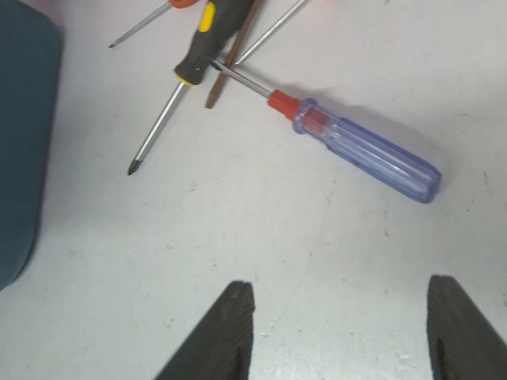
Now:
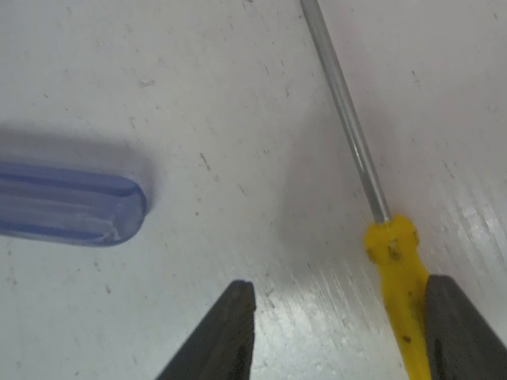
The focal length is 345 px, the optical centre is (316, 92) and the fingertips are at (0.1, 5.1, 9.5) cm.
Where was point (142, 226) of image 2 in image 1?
[433, 200]
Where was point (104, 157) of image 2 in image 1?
[418, 148]
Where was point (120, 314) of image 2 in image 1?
[388, 254]
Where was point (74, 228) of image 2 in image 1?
[399, 180]
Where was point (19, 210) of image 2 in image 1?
[371, 156]
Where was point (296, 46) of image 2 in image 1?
out of view
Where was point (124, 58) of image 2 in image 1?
[452, 94]
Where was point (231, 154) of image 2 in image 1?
out of view
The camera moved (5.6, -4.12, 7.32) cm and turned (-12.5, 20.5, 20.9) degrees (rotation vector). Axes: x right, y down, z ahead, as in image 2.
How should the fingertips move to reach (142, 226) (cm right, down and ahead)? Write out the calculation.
Match in image 1: (433, 200)
Lens distortion: small
With the camera's turn undone = (433, 200) rotated by (12.5, -20.5, -20.9) degrees = (320, 96)
Shift in x = 320 - 142 = 178 px
Pixels from centre = 320 - 316 = 4 px
Depth = (focal length · move right - pixels from centre · move ahead) / shift = (345 · 5.6 - 4 · 7.32) / 178 = (1932 - 29.28) / 178 = 1902.72 / 178 = 10.7 cm
Right of the camera ≈ -5.4 cm
Down from the camera ≈ 3.9 cm
Offset = (right, down, depth) - fingertips = (-5.4, 3.9, 10.7) - (0.1, 5.1, 9.5) = (-5.5, -1.2, 1.2) cm
If I closed now, would that point be between the fingertips? no
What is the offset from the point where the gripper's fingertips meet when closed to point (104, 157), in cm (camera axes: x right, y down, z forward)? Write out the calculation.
Match in image 1: (418, 148)
Lens distortion: small
With the camera's turn undone = (418, 148) rotated by (12.5, -20.5, -20.9) degrees = (293, 56)
Shift in x = 293 - 104 = 189 px
Pixels from centre = 293 - 316 = -23 px
Depth = (focal length · move right - pixels from centre · move ahead) / shift = (345 · 5.6 - (-23) · 7.32) / 189 = (1932 - (-168.36)) / 189 = 2100.36 / 189 = 11.1 cm
Right of the camera ≈ -6.9 cm
Down from the camera ≈ 1.9 cm
Offset = (right, down, depth) - fingertips = (-6.9, 1.9, 11.1) - (0.1, 5.1, 9.5) = (-7.0, -3.2, 1.6) cm
If I closed now, would that point be between the fingertips? no
